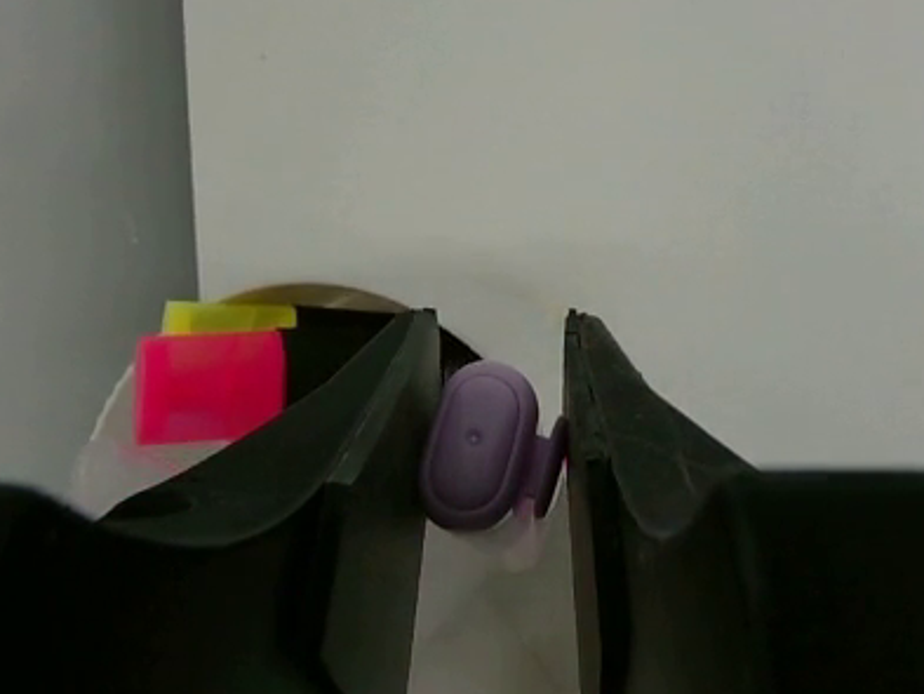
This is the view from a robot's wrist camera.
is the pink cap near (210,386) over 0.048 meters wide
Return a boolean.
False
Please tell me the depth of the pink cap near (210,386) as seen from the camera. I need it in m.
Approx. 0.214 meters
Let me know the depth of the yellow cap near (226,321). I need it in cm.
Approx. 22.9 centimeters
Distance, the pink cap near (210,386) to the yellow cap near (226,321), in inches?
Approx. 0.8 inches
